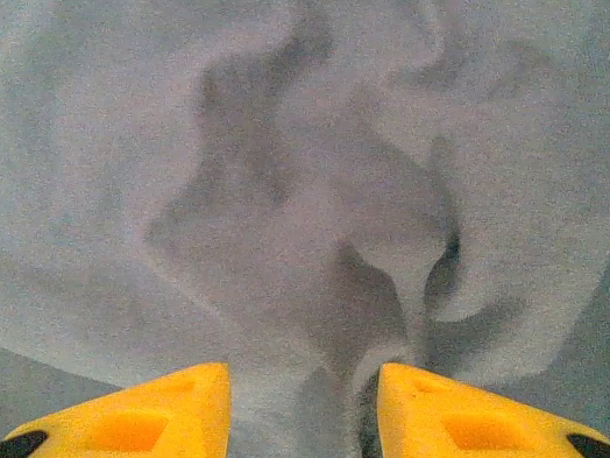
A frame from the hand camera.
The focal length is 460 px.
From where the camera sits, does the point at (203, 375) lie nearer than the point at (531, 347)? Yep.
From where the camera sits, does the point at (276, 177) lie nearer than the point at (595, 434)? Nope.
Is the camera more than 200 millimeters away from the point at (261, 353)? Nope.
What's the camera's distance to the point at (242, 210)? 161 millimeters.
